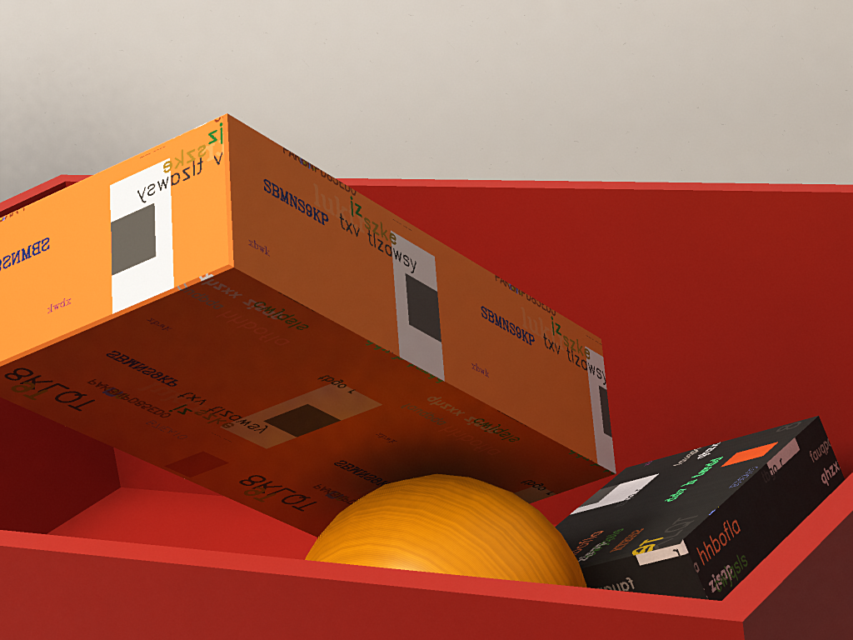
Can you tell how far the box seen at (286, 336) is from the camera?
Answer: ~26.6 in
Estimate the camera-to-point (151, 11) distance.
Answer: ~56.7 in
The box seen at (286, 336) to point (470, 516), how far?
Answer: ~3.2 in
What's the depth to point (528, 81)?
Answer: ~56.6 in
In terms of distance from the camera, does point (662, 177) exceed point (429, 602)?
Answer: yep
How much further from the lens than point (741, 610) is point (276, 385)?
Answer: ~6.2 in
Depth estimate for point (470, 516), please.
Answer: ~28.3 in
